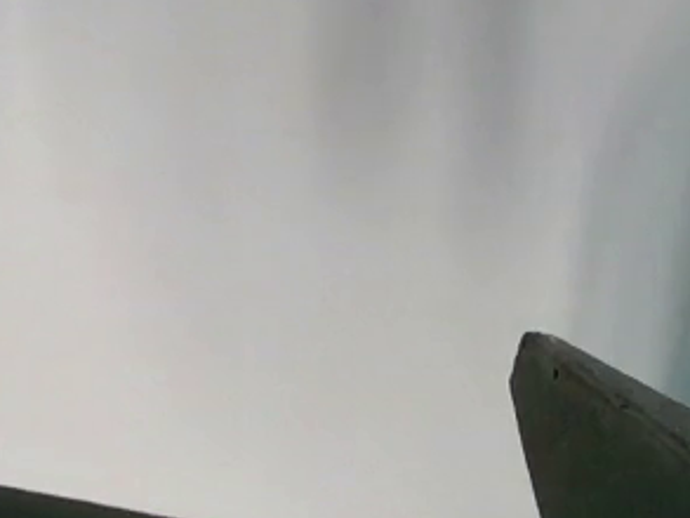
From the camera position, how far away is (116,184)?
1.076ft

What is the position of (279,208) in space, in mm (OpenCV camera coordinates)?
(-24, -18, 317)

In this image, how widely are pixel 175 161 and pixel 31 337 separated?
0.102 metres

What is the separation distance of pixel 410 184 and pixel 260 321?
7.6cm

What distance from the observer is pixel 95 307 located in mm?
347

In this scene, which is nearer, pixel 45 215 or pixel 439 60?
pixel 439 60

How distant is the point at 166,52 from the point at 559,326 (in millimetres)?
162

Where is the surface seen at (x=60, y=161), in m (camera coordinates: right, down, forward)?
(-0.106, -0.037, 0.330)

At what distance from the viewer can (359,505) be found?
35.3cm

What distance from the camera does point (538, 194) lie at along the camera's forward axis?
30.0 cm

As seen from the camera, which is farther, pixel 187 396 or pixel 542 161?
pixel 187 396

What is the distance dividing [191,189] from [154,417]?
0.097 meters

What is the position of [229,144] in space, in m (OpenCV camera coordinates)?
(-0.041, -0.040, 0.314)

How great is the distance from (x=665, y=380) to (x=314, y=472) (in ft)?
0.426

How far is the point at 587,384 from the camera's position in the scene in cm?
12.3

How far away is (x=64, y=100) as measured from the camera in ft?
1.056

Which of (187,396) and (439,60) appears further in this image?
(187,396)

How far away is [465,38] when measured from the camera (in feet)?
0.943

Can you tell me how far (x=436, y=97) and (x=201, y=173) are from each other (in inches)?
3.38

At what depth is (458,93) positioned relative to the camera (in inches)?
11.54

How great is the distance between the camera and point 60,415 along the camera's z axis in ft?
1.210
